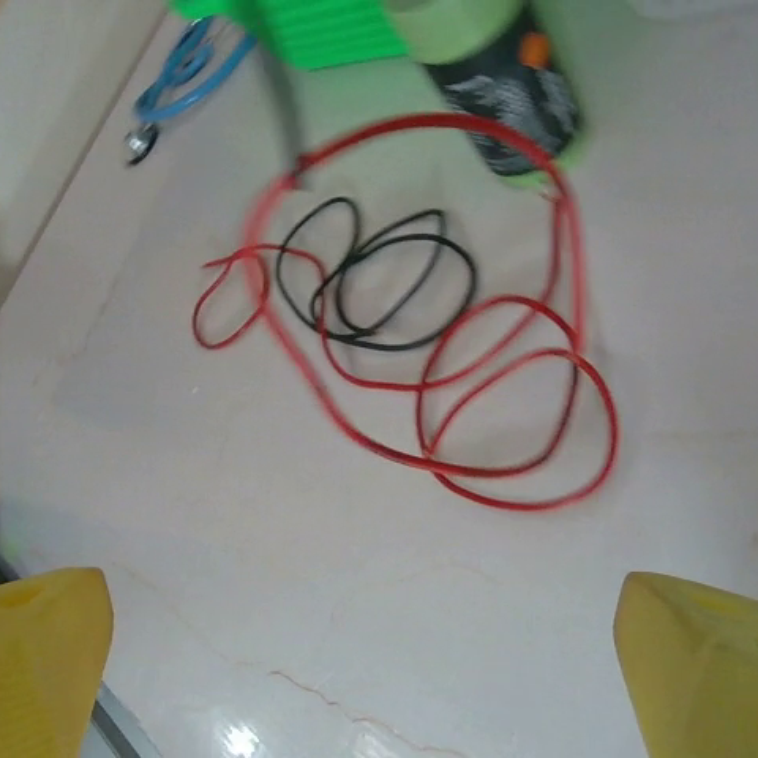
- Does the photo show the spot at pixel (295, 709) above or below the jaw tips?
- below
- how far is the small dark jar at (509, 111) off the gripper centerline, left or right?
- right 6.0 cm
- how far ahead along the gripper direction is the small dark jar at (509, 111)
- 20.8 cm
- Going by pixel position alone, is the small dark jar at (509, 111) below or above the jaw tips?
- above
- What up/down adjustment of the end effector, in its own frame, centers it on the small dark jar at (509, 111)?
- up 5.7 cm
